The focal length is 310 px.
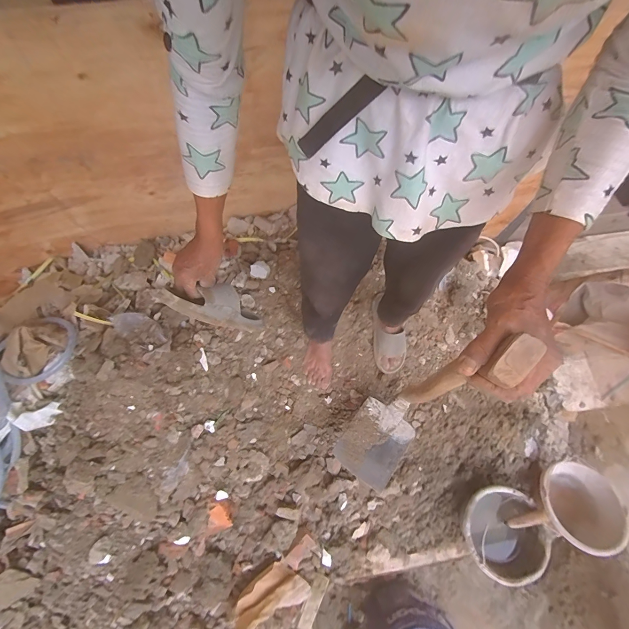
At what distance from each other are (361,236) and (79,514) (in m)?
1.041

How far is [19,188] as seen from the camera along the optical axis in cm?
88.6

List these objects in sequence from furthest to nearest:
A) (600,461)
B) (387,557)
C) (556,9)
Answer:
(600,461), (387,557), (556,9)

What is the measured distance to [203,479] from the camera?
87.8cm

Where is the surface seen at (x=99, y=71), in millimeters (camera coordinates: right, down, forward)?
(-495, -562, 711)

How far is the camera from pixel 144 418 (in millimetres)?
831

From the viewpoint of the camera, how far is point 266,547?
950 mm

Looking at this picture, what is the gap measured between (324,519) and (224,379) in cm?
56.1

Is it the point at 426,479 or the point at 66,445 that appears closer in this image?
the point at 66,445

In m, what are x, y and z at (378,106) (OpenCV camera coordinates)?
(0.069, -0.225, 0.334)

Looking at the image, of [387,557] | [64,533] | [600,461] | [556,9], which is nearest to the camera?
[556,9]

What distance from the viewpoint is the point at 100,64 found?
70.3cm

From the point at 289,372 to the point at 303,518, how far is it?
0.469 metres

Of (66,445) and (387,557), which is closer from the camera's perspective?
(66,445)

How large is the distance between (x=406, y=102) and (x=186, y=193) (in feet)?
2.995

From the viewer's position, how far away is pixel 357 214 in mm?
466

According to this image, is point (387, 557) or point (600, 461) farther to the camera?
point (600, 461)

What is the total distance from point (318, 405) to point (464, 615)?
1.021 meters

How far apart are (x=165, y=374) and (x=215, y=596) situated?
25.20 inches

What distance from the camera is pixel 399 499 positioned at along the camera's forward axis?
1027mm

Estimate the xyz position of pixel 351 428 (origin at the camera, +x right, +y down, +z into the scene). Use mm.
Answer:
(108, 329, 887)

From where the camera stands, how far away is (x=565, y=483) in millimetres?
1090

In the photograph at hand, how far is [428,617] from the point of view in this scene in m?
0.960
